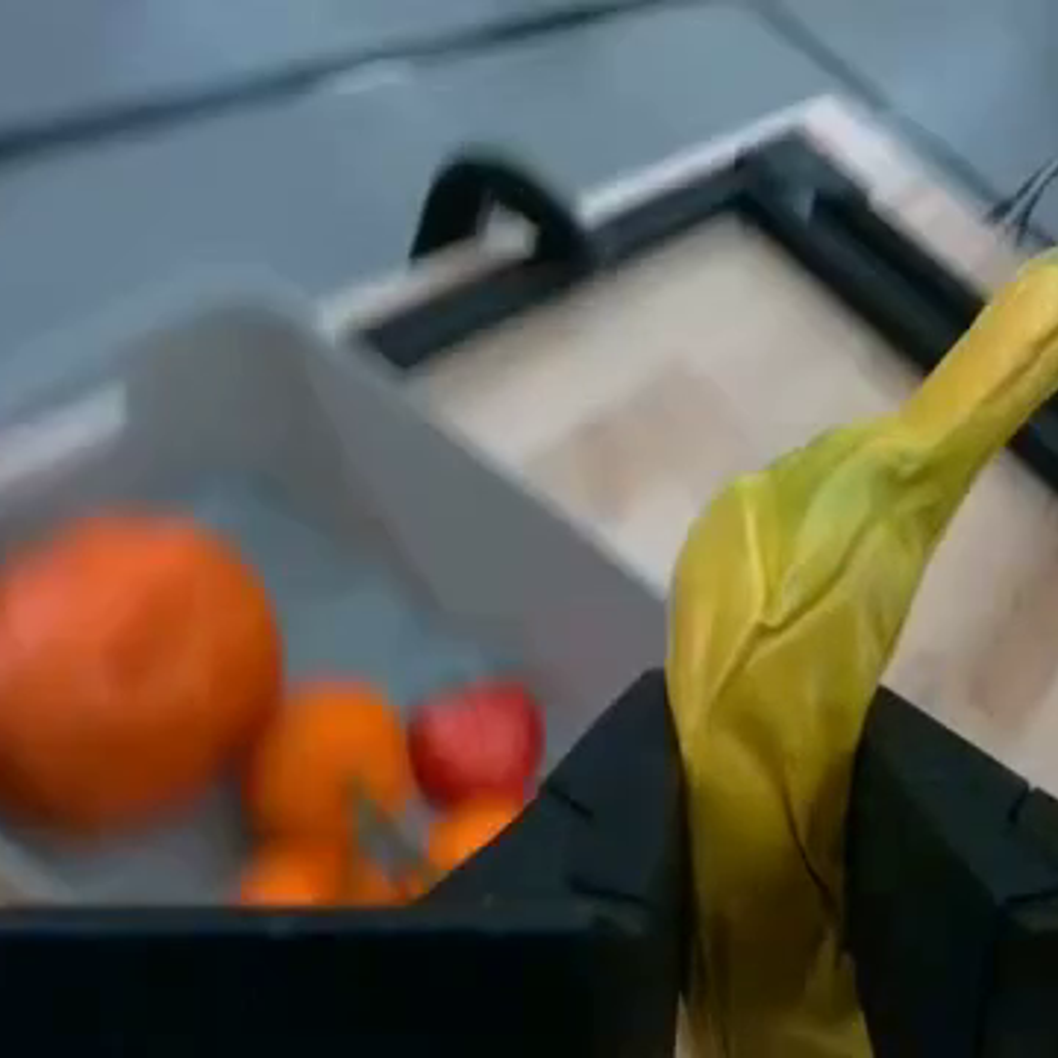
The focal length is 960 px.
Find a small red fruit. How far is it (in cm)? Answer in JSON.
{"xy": [480, 739], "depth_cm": 26.9}
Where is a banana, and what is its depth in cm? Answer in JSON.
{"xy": [856, 621], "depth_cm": 8.3}
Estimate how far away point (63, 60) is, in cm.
161.3
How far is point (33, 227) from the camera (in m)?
1.390
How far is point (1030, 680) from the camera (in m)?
0.405
